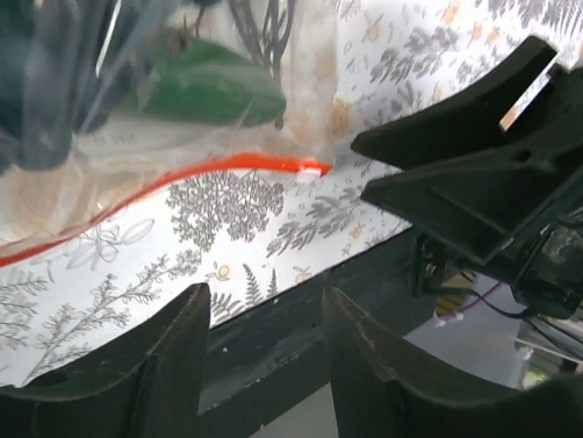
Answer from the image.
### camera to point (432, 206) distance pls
In camera coordinates, point (432, 206) has a depth of 25.7 centimeters.

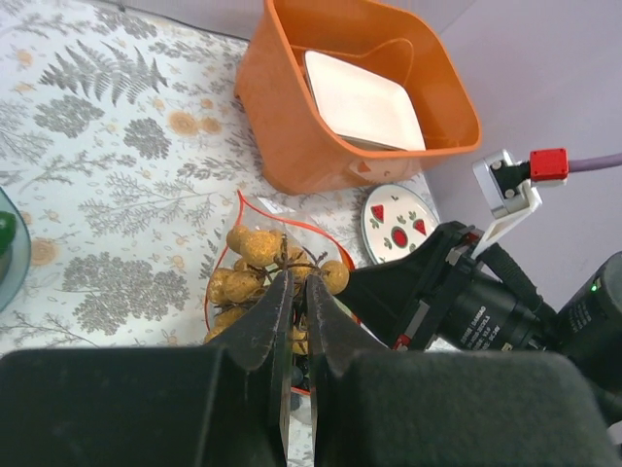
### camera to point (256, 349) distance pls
In camera coordinates, point (256, 349) has a depth of 7.6 centimeters.

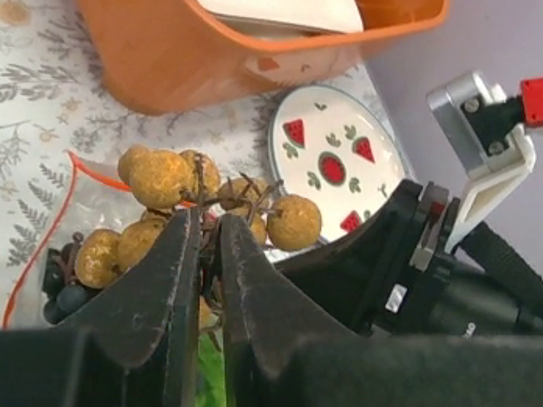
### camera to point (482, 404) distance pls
In camera coordinates, point (482, 404) has a depth of 3.3 centimeters.

